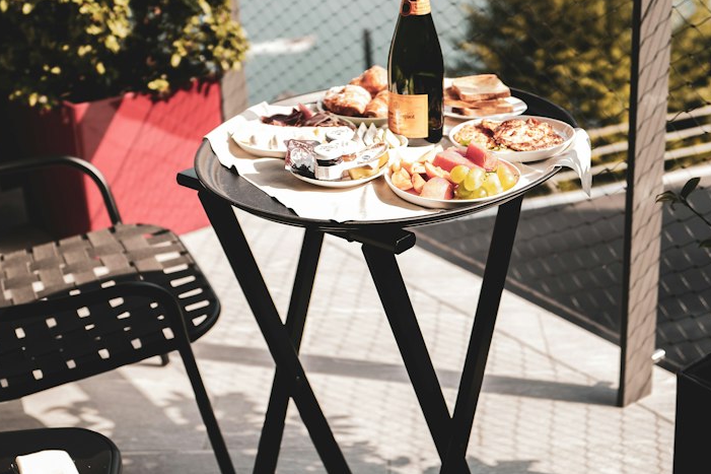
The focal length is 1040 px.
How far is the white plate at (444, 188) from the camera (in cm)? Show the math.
Edge pixels: (385, 180), (520, 180)
Real size ≈ 20.3 cm
Size in pixels = 520 - 385 = 135 px
Distance from the camera = focal length * real size / size in pixels = 1040 * 20.3 / 135 = 156.4 cm
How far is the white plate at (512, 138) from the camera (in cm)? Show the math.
Edge pixels: (452, 130), (570, 143)
Real size ≈ 19.5 cm
Size in pixels = sqrt((570 - 452)^2 + (143 - 130)^2) = 119 px
Distance from the camera = focal length * real size / size in pixels = 1040 * 19.5 / 119 = 170.4 cm
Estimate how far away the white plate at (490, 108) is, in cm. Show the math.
Edge pixels: (444, 111), (527, 108)
Real size ≈ 15.5 cm
Size in pixels = sqrt((527 - 444)^2 + (111 - 108)^2) = 83 px
Distance from the camera = focal length * real size / size in pixels = 1040 * 15.5 / 83 = 194.2 cm
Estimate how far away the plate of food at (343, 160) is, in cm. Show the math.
Edge pixels: (286, 149), (401, 149)
Real size ≈ 18.5 cm
Size in pixels = 401 - 286 = 115 px
Distance from the camera = focal length * real size / size in pixels = 1040 * 18.5 / 115 = 167.3 cm
